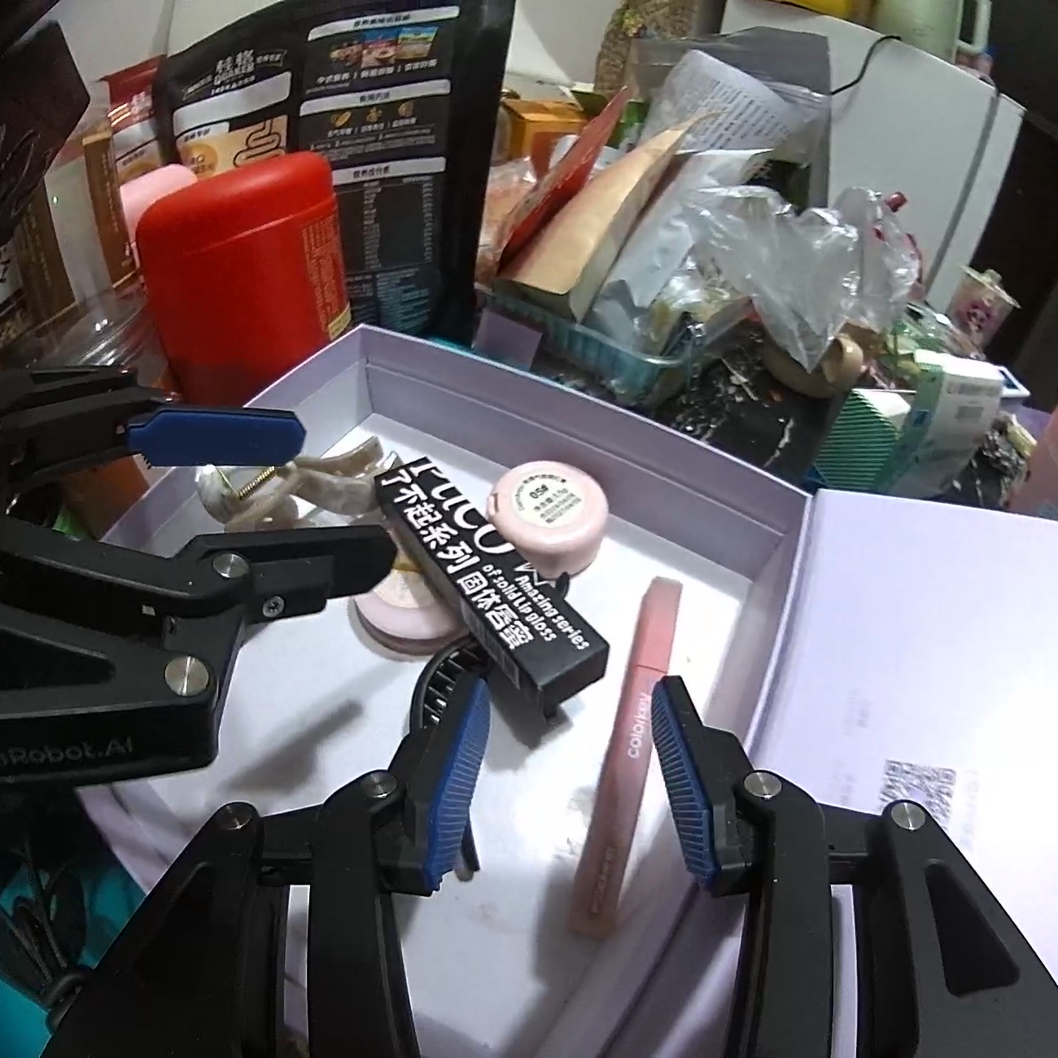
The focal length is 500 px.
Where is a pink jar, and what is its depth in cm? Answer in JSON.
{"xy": [553, 509], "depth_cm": 19.7}
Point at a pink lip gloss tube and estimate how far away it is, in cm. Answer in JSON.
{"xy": [622, 749], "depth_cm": 15.5}
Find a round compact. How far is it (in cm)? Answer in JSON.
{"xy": [398, 611], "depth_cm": 17.4}
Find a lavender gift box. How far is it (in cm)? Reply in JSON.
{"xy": [581, 424], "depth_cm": 20.1}
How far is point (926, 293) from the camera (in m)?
0.588
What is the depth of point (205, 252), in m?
0.133
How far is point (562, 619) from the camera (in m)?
0.145
